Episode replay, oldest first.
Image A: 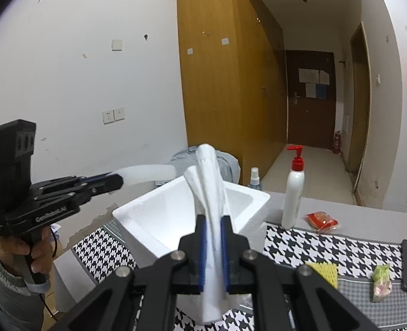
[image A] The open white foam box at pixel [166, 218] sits 12.2in from the camera.
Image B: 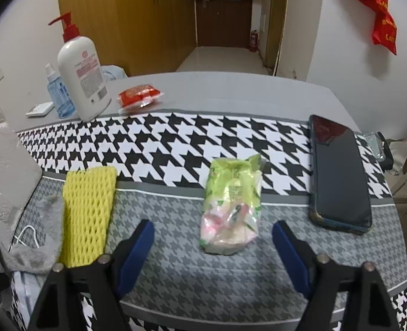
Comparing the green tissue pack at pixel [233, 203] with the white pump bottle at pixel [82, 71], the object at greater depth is the white pump bottle.
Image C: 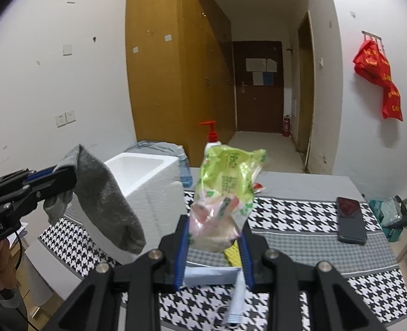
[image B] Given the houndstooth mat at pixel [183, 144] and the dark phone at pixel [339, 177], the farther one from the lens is the houndstooth mat.
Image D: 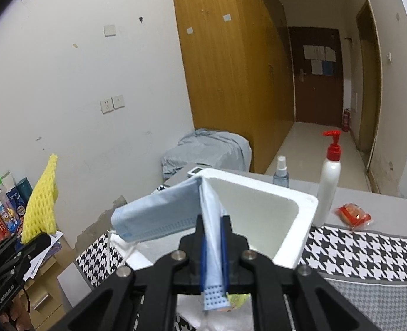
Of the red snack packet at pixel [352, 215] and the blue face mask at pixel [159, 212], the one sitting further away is the red snack packet.
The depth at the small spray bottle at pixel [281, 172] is 13.8in.
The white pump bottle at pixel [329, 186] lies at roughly 10.4in from the camera.
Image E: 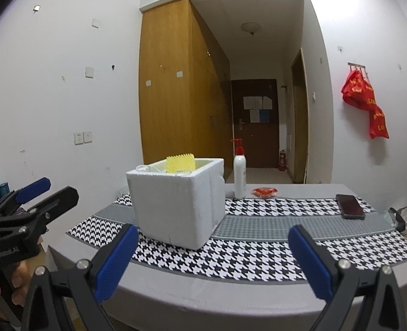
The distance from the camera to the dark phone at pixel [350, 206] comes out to 16.0in.
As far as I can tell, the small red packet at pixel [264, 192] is 22.9in from the camera.
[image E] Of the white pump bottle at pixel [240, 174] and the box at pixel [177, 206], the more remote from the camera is the white pump bottle.
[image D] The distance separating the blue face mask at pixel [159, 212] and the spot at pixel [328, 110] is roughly 152.4in.
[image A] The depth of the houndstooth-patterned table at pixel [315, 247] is 12.2in.
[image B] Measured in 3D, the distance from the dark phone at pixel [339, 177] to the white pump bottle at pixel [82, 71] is 14.5in.
